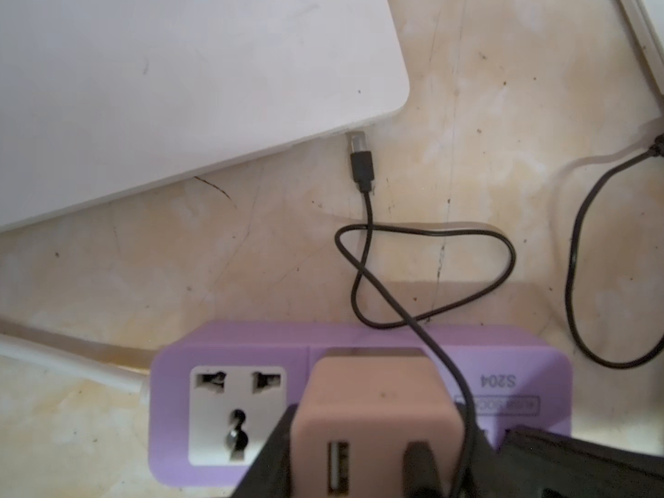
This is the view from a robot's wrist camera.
Now find how far the still-plugged charger at (372, 403) is from the power strip at (515, 369). Round it. Tell me briefly.
Straight line: 3 in.

Now find how far the spot at (645, 424) is from the spot at (11, 198). Round it. Tell me briefly.
Straight line: 12 in.

Now find how far the spot at (18, 423) is from the spot at (449, 286). Round it. Tell me briefly.
Straight line: 8 in.

Now find how far the spot at (662, 481) is from the spot at (43, 142). Round it. Tell me briefly.
Straight line: 9 in.

For this image, determine the depth of the still-plugged charger at (372, 403). Round it. Tell me briefly.
Approximately 3 in.

Does the camera see the spot at (11, 198) at a greater distance than the spot at (662, 481)? Yes or no?
Yes.

is the power strip at (515, 369) nearer to camera compared to the spot at (463, 157)
Yes or no?
Yes.

Estimate the distance from the camera to the spot at (449, 286). Round it. Tell me briefly.
Roughly 6 in from the viewpoint.

